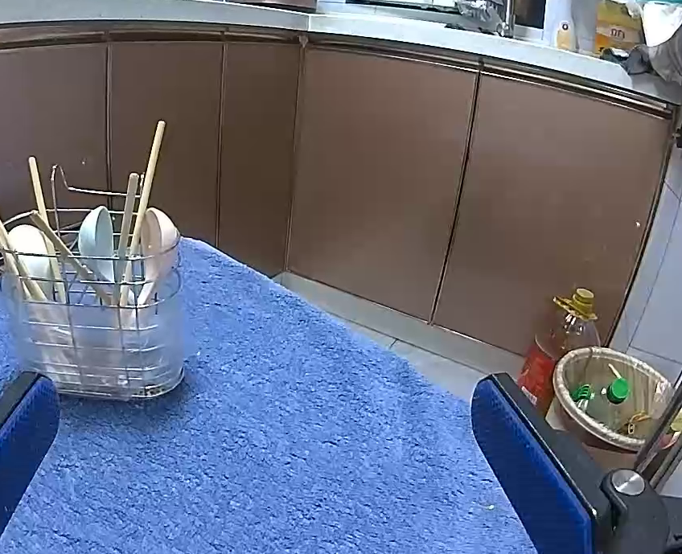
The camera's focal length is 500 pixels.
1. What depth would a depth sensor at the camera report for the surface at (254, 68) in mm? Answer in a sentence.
I'd say 1008 millimeters.
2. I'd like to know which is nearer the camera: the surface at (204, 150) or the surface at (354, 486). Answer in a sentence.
The nearer one is the surface at (354, 486).
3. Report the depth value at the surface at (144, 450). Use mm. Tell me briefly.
Looks like 325 millimeters.
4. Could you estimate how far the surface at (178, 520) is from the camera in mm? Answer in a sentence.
The camera is 280 millimeters from the surface at (178, 520).
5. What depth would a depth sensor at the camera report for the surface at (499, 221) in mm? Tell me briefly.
1083 millimeters.
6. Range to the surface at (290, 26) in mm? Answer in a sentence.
Its depth is about 1054 millimeters.
